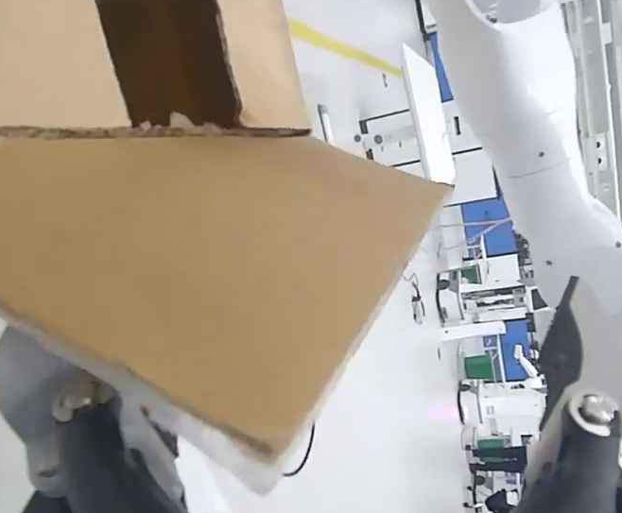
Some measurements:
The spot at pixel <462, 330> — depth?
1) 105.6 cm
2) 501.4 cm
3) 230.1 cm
2) 501.4 cm

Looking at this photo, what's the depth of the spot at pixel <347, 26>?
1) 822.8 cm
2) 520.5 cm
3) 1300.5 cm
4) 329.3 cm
4) 329.3 cm

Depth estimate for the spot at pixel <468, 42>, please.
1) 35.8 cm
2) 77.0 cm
1) 35.8 cm

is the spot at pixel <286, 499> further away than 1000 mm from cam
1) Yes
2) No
1) Yes

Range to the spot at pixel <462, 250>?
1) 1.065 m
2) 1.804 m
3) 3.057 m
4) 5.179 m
4) 5.179 m

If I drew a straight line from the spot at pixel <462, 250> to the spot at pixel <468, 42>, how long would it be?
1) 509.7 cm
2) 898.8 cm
1) 509.7 cm

